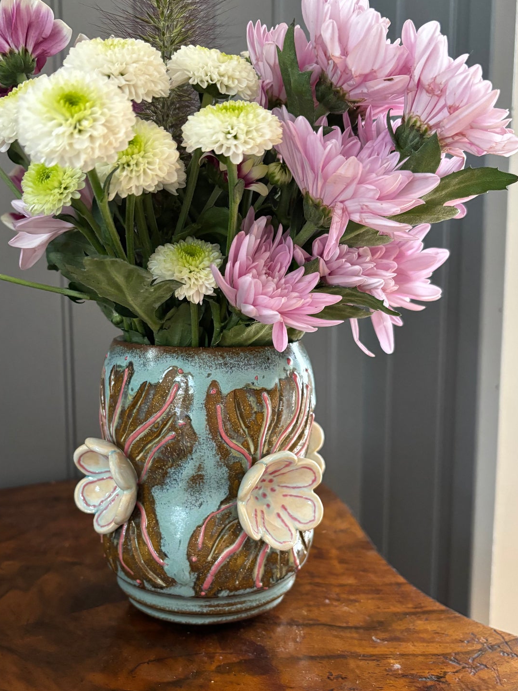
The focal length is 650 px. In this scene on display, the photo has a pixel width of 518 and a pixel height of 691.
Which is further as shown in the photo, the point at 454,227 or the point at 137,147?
the point at 454,227

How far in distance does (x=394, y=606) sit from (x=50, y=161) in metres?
0.50

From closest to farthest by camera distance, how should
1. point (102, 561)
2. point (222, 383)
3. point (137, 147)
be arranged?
1. point (137, 147)
2. point (222, 383)
3. point (102, 561)

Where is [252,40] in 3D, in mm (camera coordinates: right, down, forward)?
(-6, -240, 521)

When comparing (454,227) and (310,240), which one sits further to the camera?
(454,227)

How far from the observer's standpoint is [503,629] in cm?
91

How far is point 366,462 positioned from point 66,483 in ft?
1.74

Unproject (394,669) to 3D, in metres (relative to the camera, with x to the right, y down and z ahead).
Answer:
(0.11, 0.26, 0.52)

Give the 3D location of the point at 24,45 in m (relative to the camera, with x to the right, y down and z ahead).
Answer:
(-0.19, -0.24, 0.52)

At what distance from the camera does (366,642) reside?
1.83 ft

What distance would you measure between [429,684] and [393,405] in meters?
0.64

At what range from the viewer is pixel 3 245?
0.96 meters

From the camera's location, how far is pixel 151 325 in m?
0.54

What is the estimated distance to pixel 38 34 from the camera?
1.71 feet

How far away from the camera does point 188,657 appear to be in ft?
1.76

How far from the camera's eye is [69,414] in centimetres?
103

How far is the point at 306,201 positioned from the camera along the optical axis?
0.48m

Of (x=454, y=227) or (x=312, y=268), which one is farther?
(x=454, y=227)

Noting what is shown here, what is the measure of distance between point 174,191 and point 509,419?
59 centimetres

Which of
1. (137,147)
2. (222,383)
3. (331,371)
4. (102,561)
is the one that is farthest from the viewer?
(331,371)

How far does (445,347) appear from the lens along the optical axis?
0.97 metres

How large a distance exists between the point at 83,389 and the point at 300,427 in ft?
1.79

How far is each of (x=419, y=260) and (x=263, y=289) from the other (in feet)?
0.59
